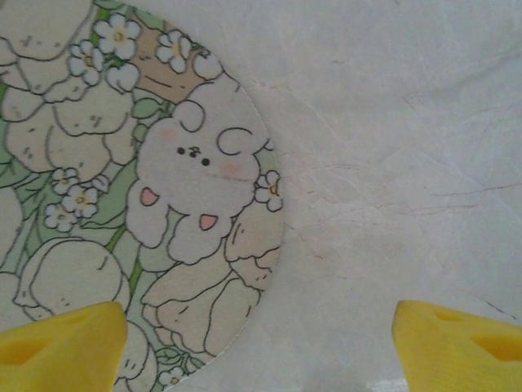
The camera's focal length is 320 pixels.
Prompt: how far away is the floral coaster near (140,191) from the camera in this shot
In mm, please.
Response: 137

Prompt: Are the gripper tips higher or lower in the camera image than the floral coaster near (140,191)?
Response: lower

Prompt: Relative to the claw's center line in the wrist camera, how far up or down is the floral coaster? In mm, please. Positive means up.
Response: 14

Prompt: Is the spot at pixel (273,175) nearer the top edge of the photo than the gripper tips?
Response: yes

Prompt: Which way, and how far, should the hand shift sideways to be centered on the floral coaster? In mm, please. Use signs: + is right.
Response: -50

